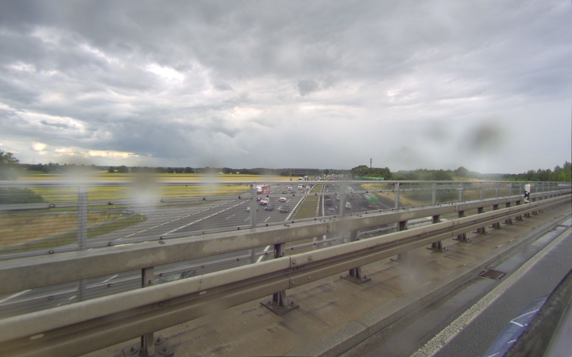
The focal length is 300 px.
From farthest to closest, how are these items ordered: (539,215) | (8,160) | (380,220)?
1. (8,160)
2. (380,220)
3. (539,215)

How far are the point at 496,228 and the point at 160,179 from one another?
850 centimetres

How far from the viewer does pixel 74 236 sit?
127 ft

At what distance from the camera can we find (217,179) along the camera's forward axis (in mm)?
3777

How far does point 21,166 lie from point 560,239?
275 feet

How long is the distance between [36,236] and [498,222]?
167 feet

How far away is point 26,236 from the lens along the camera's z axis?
131ft

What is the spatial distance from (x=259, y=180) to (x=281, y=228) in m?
45.2

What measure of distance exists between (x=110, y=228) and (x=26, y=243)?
1036 cm

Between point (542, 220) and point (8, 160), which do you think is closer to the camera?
point (542, 220)

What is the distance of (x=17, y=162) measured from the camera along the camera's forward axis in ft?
207

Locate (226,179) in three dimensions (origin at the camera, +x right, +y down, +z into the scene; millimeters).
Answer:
(-710, 60, 3781)

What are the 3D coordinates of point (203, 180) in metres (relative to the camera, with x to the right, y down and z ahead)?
(-0.95, 0.06, 3.59)

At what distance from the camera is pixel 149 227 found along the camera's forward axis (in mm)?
43631

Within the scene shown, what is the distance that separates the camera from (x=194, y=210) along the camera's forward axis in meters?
3.51

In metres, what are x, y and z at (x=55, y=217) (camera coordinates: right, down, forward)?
(-40.82, 7.41, 53.31)

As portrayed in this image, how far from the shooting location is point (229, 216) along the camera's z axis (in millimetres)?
57135

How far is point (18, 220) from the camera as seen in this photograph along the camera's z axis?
52.1 m

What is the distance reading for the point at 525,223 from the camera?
29.4 ft

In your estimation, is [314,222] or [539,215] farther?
[314,222]

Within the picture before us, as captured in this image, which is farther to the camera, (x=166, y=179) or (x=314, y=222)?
(x=314, y=222)

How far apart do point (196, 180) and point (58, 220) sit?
6127 centimetres

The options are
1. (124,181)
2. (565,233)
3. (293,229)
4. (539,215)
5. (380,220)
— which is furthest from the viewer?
(380,220)
